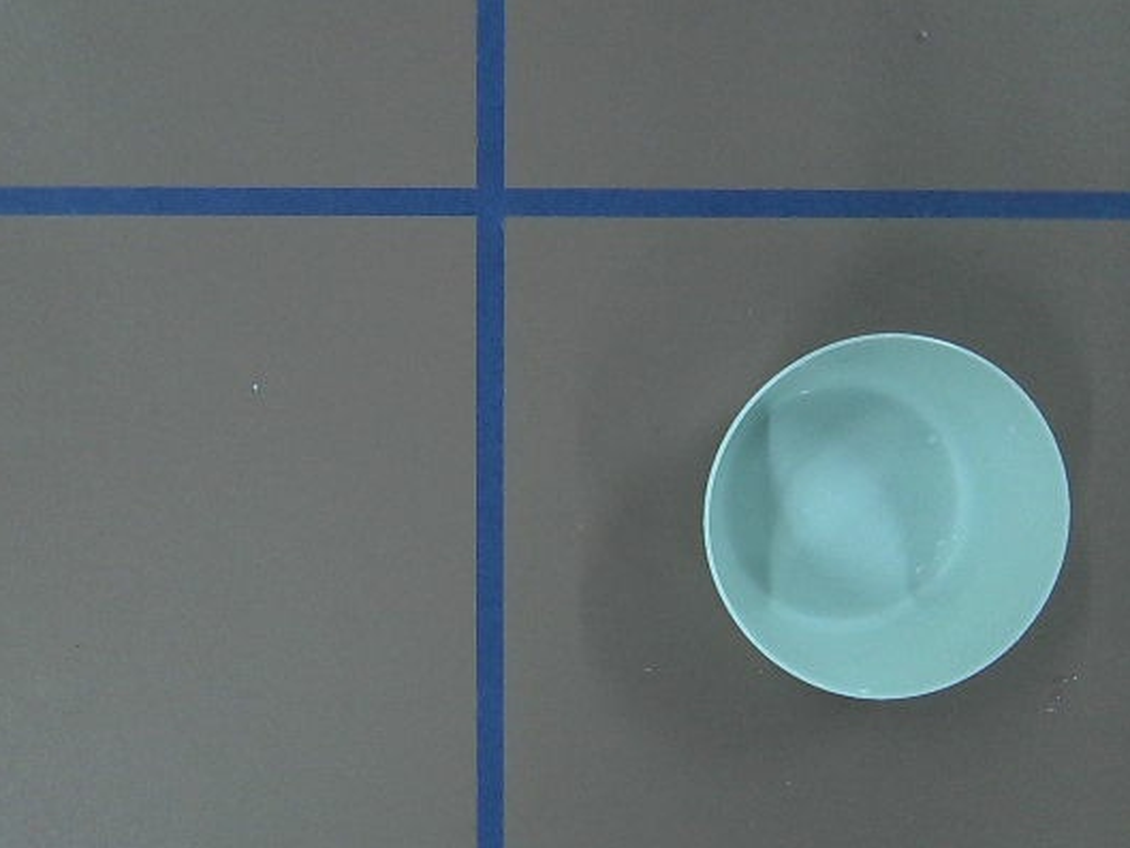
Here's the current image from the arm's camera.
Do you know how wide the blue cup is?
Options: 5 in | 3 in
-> 5 in
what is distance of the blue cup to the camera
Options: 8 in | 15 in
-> 15 in
